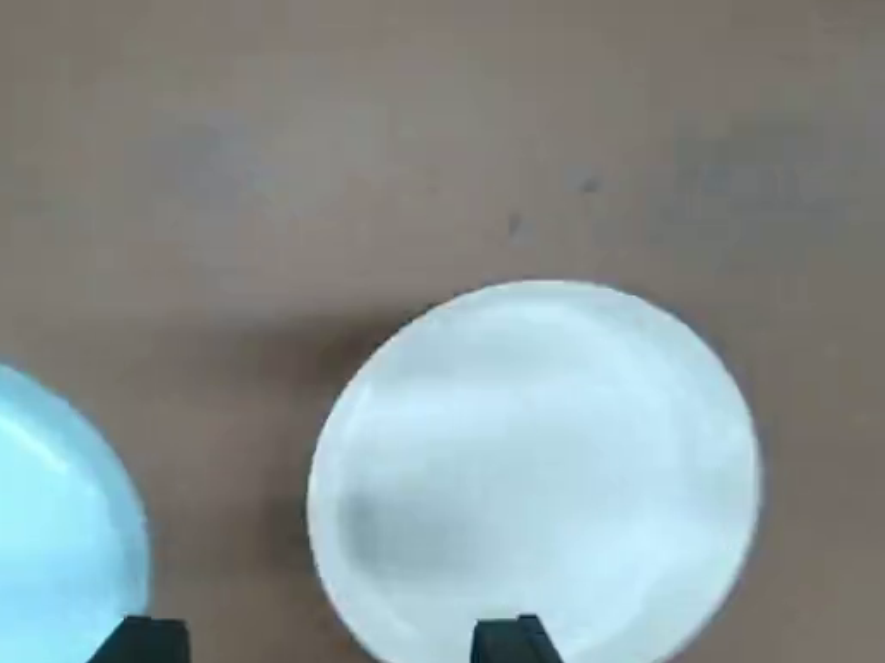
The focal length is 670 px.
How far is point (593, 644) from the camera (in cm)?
30.0
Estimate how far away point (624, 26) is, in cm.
24.8
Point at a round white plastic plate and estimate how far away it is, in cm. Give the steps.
Pixel: (540, 450)
Edge pixels: (307, 496), (757, 484)
Apparent size = sqrt((757 - 307)^2 + (496 - 484)^2) = 450 px
Real size ≈ 18.9 cm
Depth = focal length * real size / apparent size = 670 * 18.9 / 450 = 28.1 cm
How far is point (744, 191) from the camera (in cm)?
26.3
